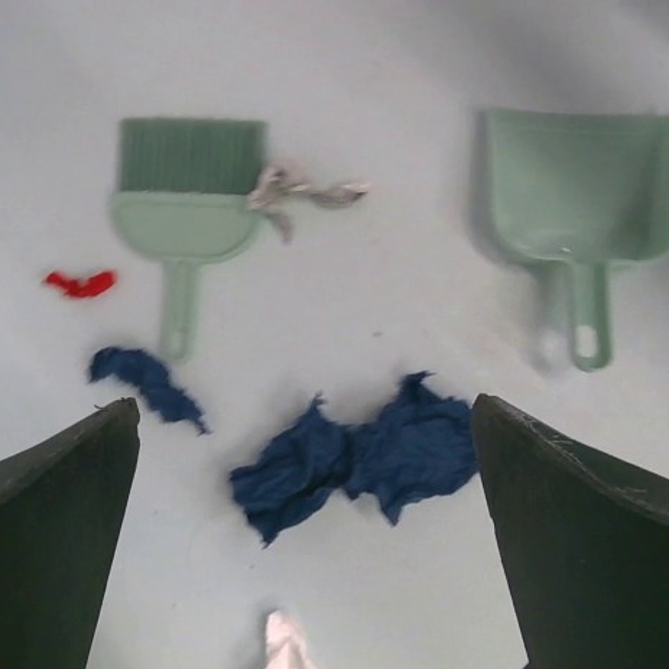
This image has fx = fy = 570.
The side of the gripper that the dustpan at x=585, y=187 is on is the right.
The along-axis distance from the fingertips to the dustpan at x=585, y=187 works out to 291 millimetres.
